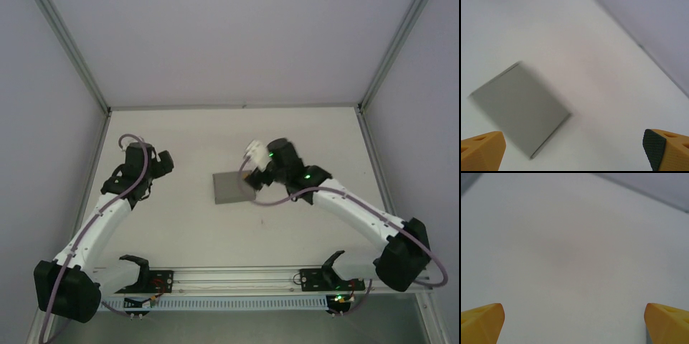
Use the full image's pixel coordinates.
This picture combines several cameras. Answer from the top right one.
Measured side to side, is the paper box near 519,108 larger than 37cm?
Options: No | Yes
No
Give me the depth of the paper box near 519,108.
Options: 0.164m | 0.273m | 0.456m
0.273m
